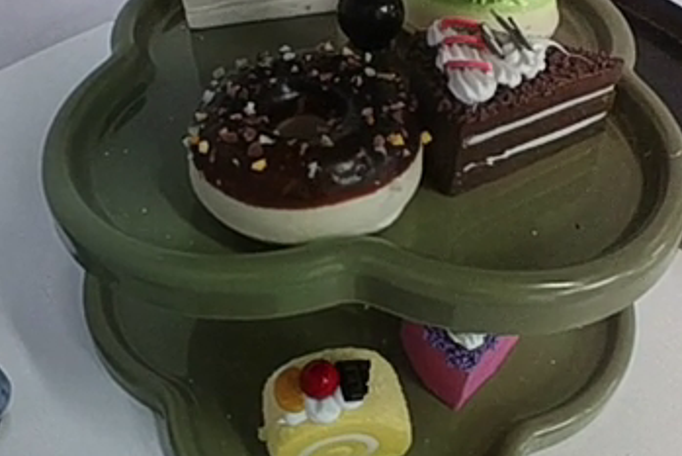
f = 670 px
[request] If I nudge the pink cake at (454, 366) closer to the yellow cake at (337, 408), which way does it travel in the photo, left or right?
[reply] Left
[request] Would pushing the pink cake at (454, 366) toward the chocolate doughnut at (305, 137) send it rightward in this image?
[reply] No
